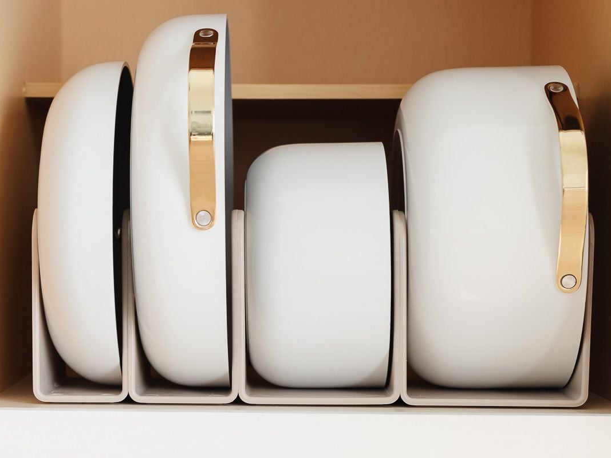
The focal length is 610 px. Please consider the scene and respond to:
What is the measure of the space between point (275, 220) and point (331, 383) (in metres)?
0.16

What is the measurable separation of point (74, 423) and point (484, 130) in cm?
44

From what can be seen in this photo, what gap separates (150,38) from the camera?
54 centimetres

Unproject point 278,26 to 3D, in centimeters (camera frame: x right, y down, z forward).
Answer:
(-4, -31, 93)

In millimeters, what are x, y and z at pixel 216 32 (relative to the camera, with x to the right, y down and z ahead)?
(-76, -167, 524)

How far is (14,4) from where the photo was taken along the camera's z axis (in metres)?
0.66

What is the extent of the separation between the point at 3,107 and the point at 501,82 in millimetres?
478

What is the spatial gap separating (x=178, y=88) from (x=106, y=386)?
1.01 ft

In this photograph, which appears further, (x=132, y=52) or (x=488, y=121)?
(x=132, y=52)

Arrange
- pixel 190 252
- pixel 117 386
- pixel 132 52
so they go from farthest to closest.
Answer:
pixel 132 52 > pixel 117 386 > pixel 190 252

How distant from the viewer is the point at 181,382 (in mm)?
572

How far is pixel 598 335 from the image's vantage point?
60cm

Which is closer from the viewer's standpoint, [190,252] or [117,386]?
[190,252]

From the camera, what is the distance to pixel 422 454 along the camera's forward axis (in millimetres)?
520

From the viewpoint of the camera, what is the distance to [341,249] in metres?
0.53

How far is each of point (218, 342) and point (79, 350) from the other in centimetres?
13

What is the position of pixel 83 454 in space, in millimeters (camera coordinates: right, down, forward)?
(-191, 194, 531)

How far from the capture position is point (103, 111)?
54 centimetres

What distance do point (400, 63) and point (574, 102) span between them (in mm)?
441

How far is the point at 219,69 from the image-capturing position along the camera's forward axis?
0.51m

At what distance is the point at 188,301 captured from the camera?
51cm

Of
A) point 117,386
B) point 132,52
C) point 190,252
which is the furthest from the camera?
point 132,52

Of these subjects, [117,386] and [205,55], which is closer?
[205,55]
